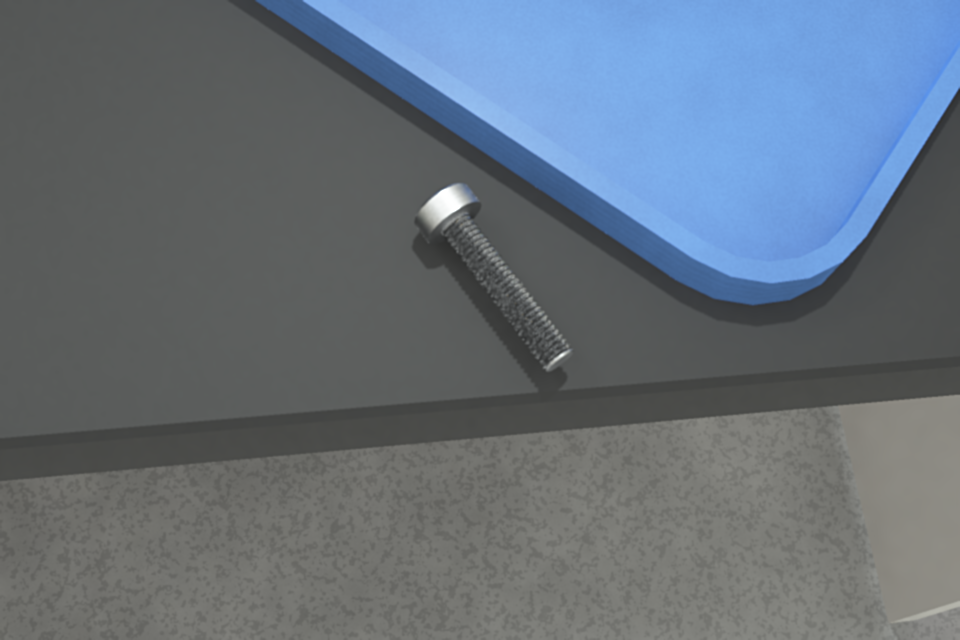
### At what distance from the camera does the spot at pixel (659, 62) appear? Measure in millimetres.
312 millimetres

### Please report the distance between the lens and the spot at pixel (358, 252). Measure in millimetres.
287 millimetres

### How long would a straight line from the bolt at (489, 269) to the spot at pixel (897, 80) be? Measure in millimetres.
123 millimetres

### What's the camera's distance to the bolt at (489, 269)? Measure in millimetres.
278 millimetres

